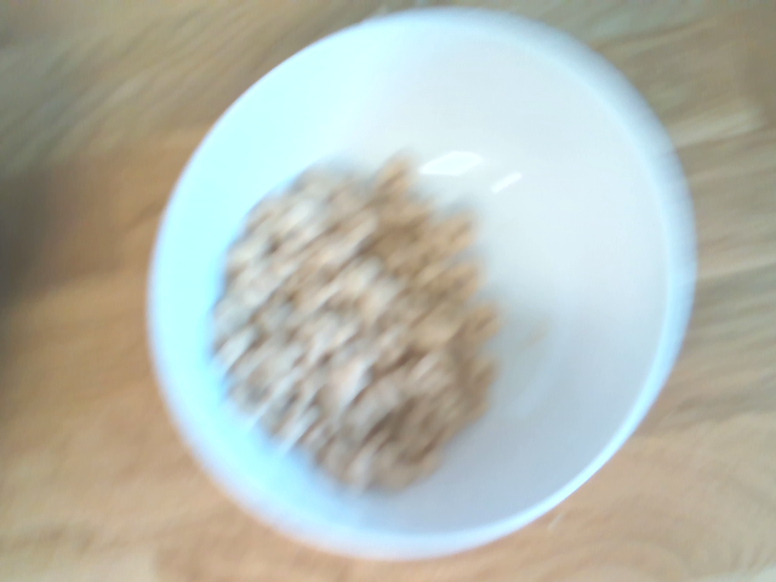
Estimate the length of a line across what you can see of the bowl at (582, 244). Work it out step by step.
Real size ≈ 21.2 cm
Opposite edges: (193, 450), (651, 113)
Apparent size = √((651 − 193)² + (450 − 113)²) = 569 px
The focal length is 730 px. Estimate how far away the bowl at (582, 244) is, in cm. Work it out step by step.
Depth = focal length × real size / apparent size = 730 × 21.2 / 569 = 27.2 cm
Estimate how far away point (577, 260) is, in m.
0.253
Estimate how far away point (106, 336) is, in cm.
27.6
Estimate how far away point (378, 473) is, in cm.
24.0
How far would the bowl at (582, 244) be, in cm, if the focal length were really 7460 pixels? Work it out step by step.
Depth = focal length × real size / apparent size = 7460 × 21.2 / 569 = 277.9 cm
